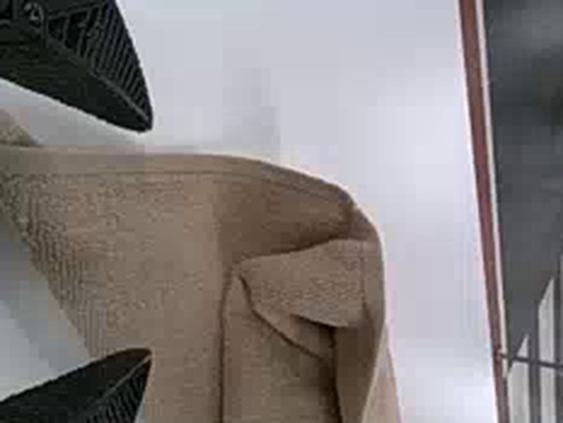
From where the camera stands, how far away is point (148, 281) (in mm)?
265

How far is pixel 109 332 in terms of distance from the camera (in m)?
0.264

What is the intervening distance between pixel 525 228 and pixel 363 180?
3873mm

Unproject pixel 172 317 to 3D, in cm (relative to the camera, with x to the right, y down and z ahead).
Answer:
(-5.4, 5.4, 27.3)

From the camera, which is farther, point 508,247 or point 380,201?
point 508,247

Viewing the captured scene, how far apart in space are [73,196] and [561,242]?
542.9 cm

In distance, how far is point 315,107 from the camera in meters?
0.369

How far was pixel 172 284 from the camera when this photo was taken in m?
0.271

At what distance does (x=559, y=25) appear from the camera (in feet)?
14.218

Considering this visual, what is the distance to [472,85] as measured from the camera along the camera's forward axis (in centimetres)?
280.0

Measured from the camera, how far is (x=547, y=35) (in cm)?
402.2

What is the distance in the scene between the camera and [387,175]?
446 mm

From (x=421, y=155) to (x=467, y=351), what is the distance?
0.270 metres

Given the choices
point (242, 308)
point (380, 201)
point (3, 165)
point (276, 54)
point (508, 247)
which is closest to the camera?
point (3, 165)

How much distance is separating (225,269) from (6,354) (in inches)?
4.29

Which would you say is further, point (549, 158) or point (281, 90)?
point (549, 158)

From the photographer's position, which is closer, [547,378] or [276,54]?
[276,54]

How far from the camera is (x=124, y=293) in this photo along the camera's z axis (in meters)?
0.262

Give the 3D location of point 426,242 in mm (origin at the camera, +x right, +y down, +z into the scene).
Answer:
(145, 31, 508)

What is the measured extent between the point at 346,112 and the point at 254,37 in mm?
102

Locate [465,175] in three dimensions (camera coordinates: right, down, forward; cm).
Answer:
(20.6, -4.1, 56.9)

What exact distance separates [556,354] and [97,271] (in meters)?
5.587

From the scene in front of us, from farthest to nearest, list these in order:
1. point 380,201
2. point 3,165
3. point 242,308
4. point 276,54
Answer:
1. point 380,201
2. point 276,54
3. point 242,308
4. point 3,165
